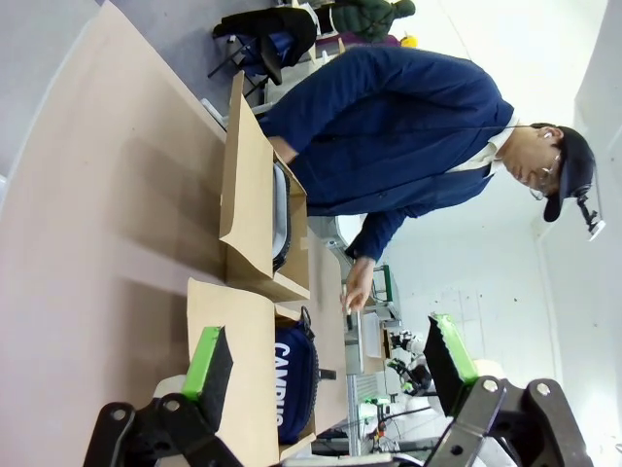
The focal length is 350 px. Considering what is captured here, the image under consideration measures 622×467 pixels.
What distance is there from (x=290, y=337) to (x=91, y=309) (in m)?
0.366

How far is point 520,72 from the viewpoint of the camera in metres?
2.396

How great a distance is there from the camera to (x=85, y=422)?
257mm

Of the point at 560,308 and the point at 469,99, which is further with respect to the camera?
the point at 560,308

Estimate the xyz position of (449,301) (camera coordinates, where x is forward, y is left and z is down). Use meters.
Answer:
(3.715, -1.558, 0.701)

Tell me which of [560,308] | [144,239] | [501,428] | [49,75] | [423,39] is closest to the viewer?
[501,428]

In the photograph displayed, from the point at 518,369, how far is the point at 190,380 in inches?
153.40

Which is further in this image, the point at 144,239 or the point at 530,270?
the point at 530,270

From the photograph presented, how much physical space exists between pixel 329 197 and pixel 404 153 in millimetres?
222

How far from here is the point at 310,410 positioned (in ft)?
1.890

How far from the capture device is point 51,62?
0.262 m

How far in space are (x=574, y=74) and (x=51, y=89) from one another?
3429mm

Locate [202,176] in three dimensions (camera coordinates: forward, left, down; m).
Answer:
(0.534, 0.171, -0.098)

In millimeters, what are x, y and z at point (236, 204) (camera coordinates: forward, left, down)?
(392, 84, -38)

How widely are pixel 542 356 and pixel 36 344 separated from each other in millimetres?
3973

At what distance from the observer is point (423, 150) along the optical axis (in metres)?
0.745

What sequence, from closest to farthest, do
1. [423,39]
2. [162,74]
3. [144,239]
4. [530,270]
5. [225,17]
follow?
[144,239] → [162,74] → [225,17] → [423,39] → [530,270]

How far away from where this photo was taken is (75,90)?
29.8cm

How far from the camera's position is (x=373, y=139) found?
76.4 centimetres

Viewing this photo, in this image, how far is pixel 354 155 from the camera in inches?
31.02

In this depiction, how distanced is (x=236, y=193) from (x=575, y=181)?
741 mm

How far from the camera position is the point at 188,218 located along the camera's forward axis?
485mm

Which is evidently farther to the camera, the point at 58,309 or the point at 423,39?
the point at 423,39
